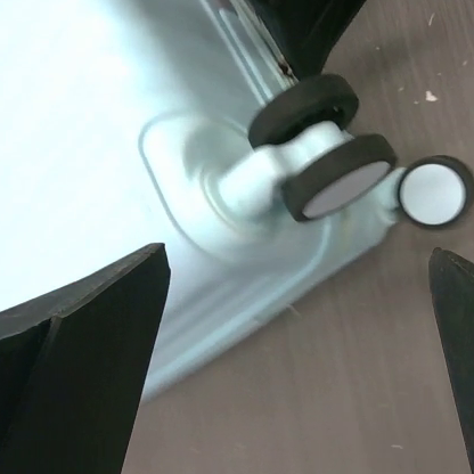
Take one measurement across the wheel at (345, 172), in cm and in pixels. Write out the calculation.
True span ≈ 5.3 cm
Edge pixels: (288, 211), (389, 144)
Span in the image = √((389 − 288)² + (211 − 144)²) = 121 px
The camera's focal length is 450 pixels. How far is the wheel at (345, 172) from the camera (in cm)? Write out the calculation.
Distance = focal length × true span ÷ span in the image = 450 × 5.3 ÷ 121 = 19.7 cm
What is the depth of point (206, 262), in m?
0.201
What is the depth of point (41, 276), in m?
0.247
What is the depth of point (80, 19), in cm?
23.2
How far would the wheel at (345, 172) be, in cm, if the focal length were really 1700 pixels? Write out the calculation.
Distance = focal length × true span ÷ span in the image = 1700 × 5.3 ÷ 121 = 74.5 cm
